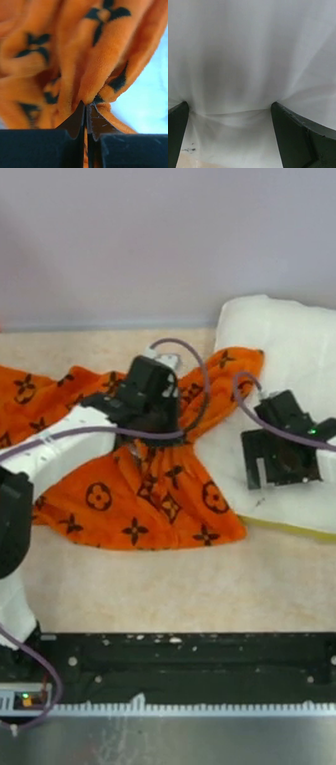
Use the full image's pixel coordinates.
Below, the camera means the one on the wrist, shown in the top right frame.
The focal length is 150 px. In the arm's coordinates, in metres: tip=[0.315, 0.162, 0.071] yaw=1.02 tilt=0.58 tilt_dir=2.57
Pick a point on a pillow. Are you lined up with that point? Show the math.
Pillow: pixel (232, 52)
Spot straight below the gripper: (229, 105)
Gap right in the image: about 0.002 m
Gap up in the image: about 0.053 m
Image right, in the arm's axes = (cos(yaw), sin(yaw)) = (cos(1.02), sin(1.02)) = (0.523, 0.852)
Image up, in the arm's axes = (-sin(yaw), cos(yaw)) = (-0.852, 0.523)
Move = gap right * image right + gap up * image up = 0.002 * (0.523, 0.852) + 0.053 * (-0.852, 0.523) = (-0.044, 0.029) m
Goal = tip + move = (0.315, 0.162) + (-0.044, 0.029) = (0.271, 0.191) m
Length of the move = sqrt((-0.044)^2 + 0.029^2) = 0.053 m
Lined up (within 0.02 m)? 0.053 >= 0.02, so no
